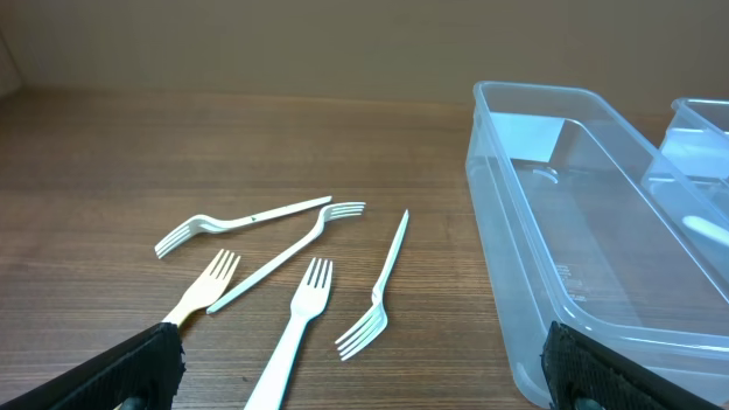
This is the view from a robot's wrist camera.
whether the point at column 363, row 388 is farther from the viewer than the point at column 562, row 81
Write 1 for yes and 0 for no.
0

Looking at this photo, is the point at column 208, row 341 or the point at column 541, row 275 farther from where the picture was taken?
The point at column 208, row 341, I'd say.

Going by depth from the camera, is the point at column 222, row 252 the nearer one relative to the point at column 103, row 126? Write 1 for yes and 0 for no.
1

